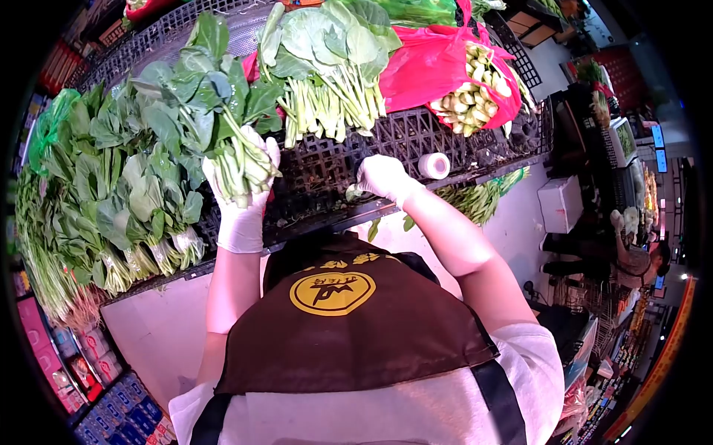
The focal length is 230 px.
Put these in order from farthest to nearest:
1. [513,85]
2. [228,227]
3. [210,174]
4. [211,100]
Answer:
[513,85], [228,227], [210,174], [211,100]

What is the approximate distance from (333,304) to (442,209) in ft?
0.682

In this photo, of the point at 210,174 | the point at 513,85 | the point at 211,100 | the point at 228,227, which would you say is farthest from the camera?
the point at 513,85

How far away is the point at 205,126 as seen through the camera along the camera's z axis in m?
0.178

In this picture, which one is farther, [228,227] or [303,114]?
[303,114]

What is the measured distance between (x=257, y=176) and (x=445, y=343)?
24.3 cm

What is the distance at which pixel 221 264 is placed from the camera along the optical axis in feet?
0.898

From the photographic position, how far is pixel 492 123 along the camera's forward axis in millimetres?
412

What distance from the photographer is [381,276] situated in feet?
0.828

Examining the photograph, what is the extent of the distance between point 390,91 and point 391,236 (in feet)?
3.184

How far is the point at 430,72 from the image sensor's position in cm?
36.6

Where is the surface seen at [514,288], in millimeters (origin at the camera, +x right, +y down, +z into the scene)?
(209, 85, 234)

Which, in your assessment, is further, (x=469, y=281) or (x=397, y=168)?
(x=397, y=168)

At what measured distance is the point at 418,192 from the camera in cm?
34.9

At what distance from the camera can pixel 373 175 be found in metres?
0.388

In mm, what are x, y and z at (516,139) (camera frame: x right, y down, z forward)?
(549, -281, 588)

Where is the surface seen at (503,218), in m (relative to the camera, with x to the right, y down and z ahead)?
(1.201, -0.034, 1.545)

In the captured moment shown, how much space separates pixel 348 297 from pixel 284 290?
0.075 m

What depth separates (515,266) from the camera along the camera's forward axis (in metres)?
1.662

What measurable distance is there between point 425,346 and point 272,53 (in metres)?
0.493

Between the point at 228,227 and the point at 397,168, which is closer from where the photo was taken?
the point at 228,227

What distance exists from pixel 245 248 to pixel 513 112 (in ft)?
2.014

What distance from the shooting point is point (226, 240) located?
10.71 inches
